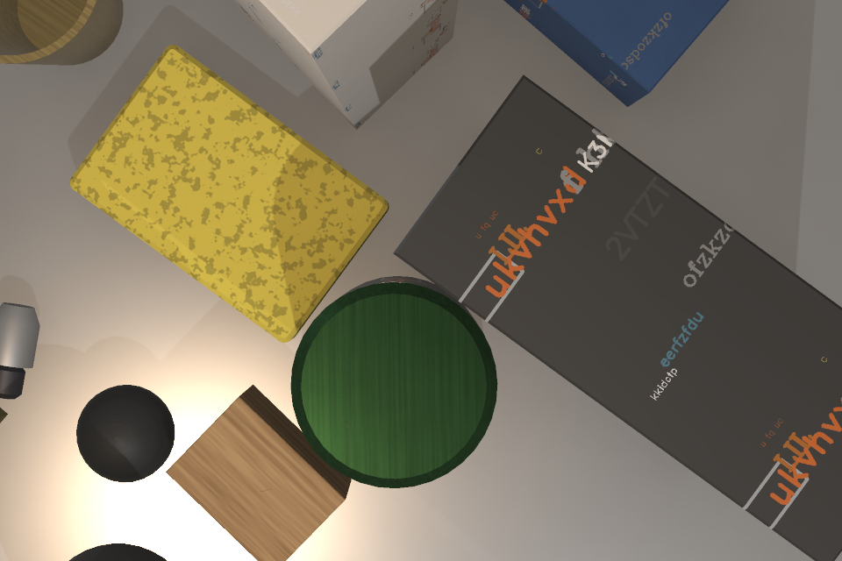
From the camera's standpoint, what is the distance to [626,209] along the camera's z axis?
48.4 centimetres

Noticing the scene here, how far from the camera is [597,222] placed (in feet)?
1.588

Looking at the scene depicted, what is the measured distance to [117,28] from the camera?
0.695 meters

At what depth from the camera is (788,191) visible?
0.706m

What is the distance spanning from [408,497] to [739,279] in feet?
0.859

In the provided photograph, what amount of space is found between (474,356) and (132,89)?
207 mm

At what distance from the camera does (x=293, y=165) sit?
0.682 metres

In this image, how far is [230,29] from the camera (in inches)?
27.75

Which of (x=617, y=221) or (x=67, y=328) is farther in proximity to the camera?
(x=67, y=328)

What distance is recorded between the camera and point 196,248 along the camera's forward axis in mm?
683

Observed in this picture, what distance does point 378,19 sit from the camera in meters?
0.465

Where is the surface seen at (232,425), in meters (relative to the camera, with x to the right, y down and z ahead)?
(-0.073, 0.056, 0.654)

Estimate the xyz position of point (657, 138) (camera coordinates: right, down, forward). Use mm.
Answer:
(99, -59, 706)

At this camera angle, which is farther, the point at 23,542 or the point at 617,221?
the point at 23,542

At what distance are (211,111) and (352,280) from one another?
9.2 cm

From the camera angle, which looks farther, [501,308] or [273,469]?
[273,469]

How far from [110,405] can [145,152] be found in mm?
103
